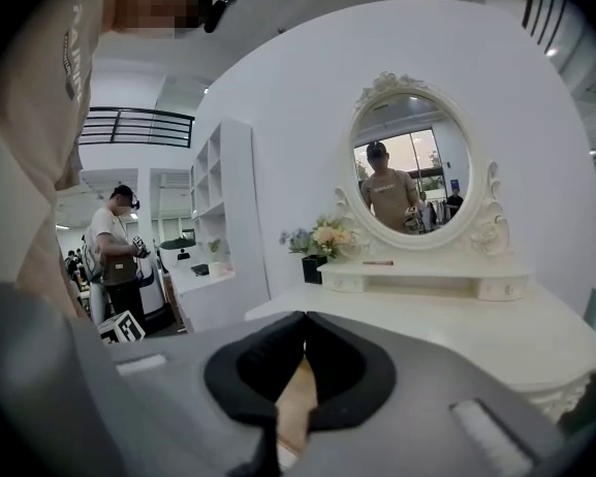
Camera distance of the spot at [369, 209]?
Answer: Approx. 60.9cm.
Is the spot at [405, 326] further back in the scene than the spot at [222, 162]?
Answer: No.
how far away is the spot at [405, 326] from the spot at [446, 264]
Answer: Approx. 28.5cm.
